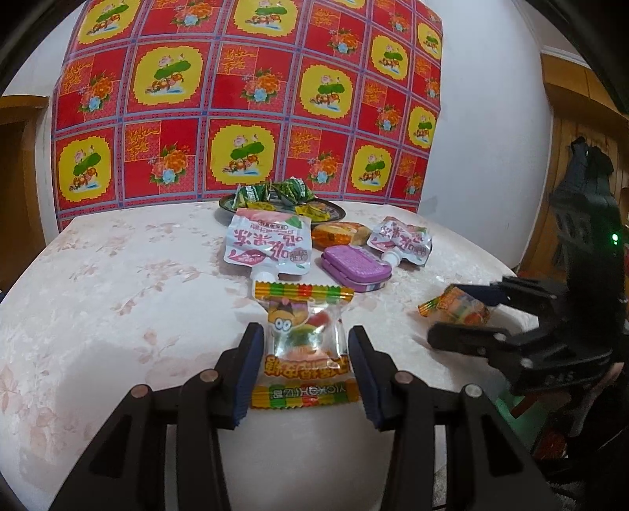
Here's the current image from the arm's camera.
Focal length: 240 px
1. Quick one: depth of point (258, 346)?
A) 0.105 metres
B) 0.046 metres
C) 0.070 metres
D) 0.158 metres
A
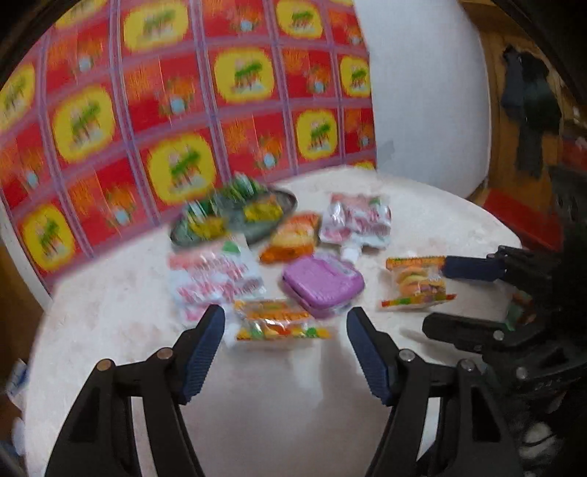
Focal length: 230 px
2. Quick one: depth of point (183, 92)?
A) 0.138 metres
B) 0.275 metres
B
